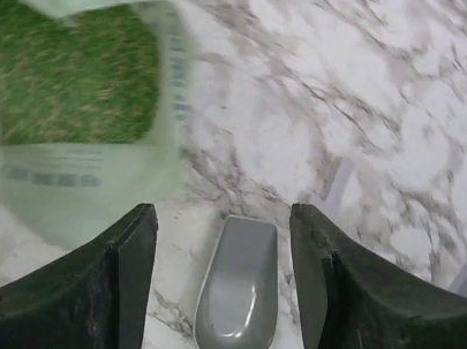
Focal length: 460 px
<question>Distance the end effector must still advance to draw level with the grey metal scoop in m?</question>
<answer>Measured along the approach axis, the fingertips are short of the grey metal scoop by 0.097m.</answer>
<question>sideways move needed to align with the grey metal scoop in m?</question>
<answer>The lateral offset of the grey metal scoop from the gripper fingertips is 0.002m to the right.</answer>
